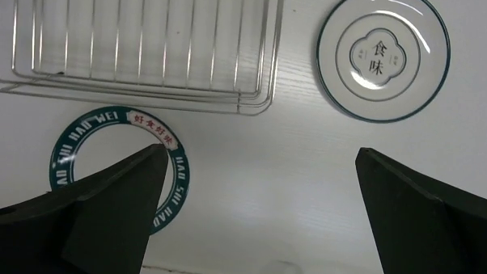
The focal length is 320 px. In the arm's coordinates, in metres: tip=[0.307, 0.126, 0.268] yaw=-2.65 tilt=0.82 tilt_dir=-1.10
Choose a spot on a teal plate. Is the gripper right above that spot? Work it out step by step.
Teal plate: pixel (73, 143)
Where the gripper would land: (255, 115)
Gap right in the picture ≈ -0.239 m
Gap up in the picture ≈ -0.035 m
Picture right, in the arm's axes = (cos(yaw), sin(yaw)) = (cos(-2.65), sin(-2.65)) = (-0.882, -0.472)
Picture up, in the arm's axes = (-sin(yaw), cos(yaw)) = (0.472, -0.882)
Move = gap right * picture right + gap up * picture up = -0.239 * (-0.882, -0.472) + (-0.035) * (0.472, -0.882) = (0.194, 0.144) m
New position = tip + move = (0.307, 0.126) + (0.194, 0.144) = (0.501, 0.270) m
Distance to move = sqrt(0.194^2 + 0.144^2) = 0.242 m
Lined up (within 0.02 m)? 0.242 >= 0.02, so no
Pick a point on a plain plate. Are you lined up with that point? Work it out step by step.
Plain plate: pixel (383, 53)
Where the gripper would land: (255, 115)
Gap right in the picture ≈ 0.174 m
Gap up in the picture ≈ 0.084 m
Picture right, in the arm's axes = (cos(yaw), sin(yaw)) = (cos(-2.65), sin(-2.65)) = (-0.882, -0.472)
Picture up, in the arm's axes = (-sin(yaw), cos(yaw)) = (0.472, -0.882)
Move = gap right * picture right + gap up * picture up = 0.174 * (-0.882, -0.472) + 0.084 * (0.472, -0.882) = (-0.114, -0.156) m
New position = tip + move = (0.307, 0.126) + (-0.114, -0.156) = (0.193, -0.030) m
Distance to move = sqrt((-0.114)^2 + (-0.156)^2) = 0.193 m
Lined up (within 0.02 m)? 0.193 >= 0.02, so no
